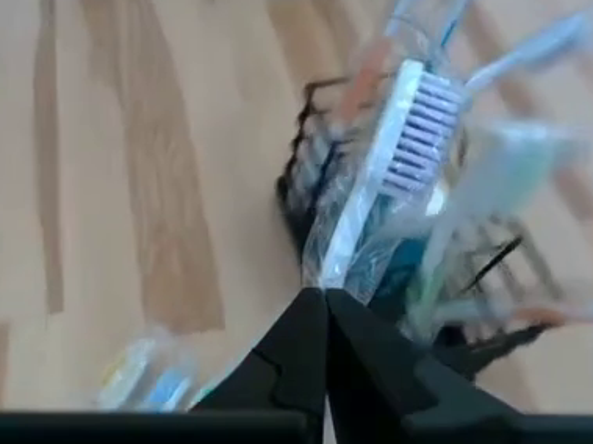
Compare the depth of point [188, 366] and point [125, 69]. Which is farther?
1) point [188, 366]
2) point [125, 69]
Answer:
2
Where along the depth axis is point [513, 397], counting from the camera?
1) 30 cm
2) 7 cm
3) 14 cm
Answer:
1
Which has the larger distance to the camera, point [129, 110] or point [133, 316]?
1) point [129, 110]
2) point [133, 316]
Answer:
1
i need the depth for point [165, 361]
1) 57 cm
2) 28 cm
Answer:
2
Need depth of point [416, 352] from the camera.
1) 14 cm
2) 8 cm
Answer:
2
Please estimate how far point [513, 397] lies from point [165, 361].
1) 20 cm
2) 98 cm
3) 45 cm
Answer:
1
